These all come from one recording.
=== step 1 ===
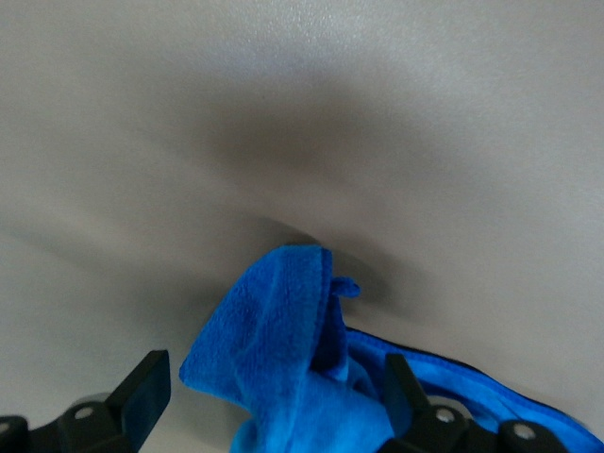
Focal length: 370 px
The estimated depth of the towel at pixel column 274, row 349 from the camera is 6.1 inches.
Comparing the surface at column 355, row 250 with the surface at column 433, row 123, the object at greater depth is the surface at column 355, row 250.
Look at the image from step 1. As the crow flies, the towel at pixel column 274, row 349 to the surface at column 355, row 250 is 2.6 inches.
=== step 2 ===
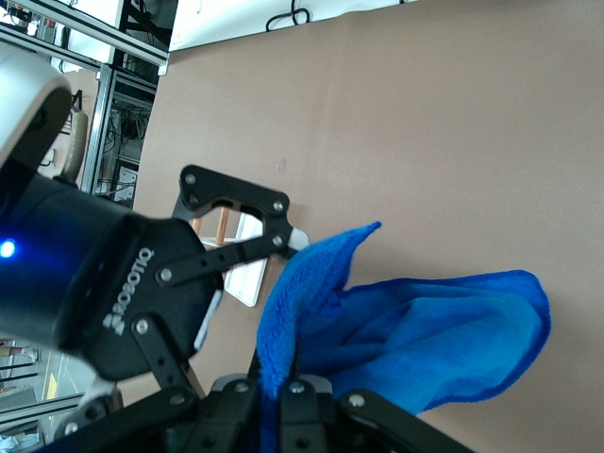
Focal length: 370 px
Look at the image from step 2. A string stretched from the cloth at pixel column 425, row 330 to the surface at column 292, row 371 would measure 3.4 inches.
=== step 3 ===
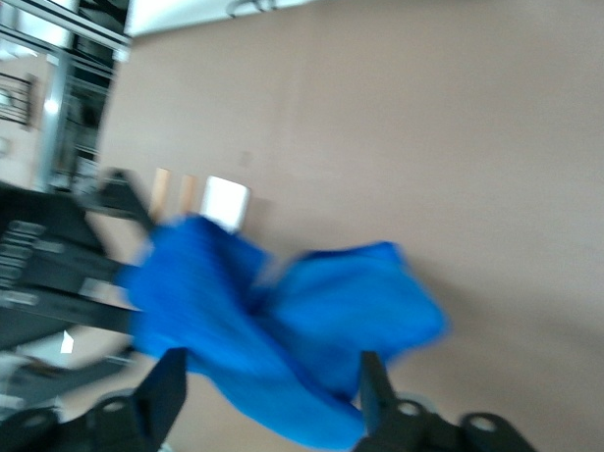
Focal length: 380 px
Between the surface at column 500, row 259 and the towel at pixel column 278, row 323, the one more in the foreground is the towel at pixel column 278, row 323.
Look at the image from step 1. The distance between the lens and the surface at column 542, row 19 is 5.7 inches.
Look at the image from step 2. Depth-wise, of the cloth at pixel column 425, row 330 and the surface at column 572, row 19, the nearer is the cloth at pixel column 425, row 330.
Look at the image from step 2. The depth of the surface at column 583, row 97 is 15.7 inches.
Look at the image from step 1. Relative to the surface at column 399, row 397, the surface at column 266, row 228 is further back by 2.4 inches.
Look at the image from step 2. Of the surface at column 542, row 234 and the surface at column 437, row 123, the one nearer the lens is the surface at column 542, row 234.
